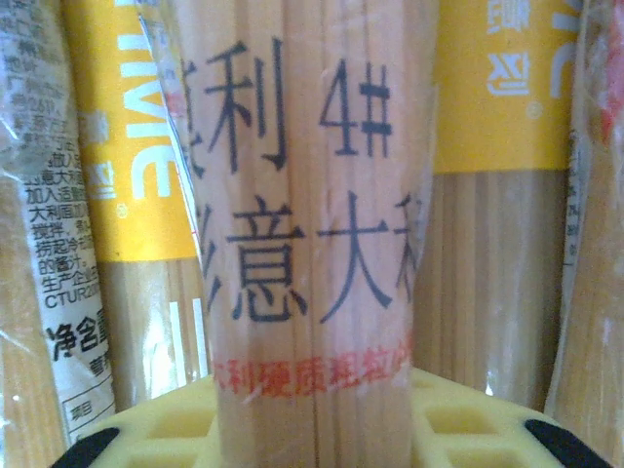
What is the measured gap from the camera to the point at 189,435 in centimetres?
6.7

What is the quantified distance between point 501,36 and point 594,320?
0.061 meters

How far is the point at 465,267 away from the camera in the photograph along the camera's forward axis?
0.088 m

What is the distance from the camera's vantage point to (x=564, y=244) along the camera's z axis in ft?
0.275

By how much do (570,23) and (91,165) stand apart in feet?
0.372

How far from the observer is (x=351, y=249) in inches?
1.76

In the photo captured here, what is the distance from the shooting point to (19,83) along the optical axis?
72 millimetres

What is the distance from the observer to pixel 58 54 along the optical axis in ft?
0.258

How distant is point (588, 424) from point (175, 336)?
0.092m

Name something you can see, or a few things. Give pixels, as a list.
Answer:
- clear spaghetti pack (313, 225)

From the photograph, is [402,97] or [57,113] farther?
[57,113]

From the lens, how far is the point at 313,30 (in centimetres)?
4.2

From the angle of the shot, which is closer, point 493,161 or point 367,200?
point 367,200

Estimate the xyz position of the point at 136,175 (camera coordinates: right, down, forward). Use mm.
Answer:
(-42, -14, 90)

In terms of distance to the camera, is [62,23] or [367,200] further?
[62,23]

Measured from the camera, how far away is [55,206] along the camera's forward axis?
76 millimetres

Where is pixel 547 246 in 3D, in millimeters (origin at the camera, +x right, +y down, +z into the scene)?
(52, 3, 84)
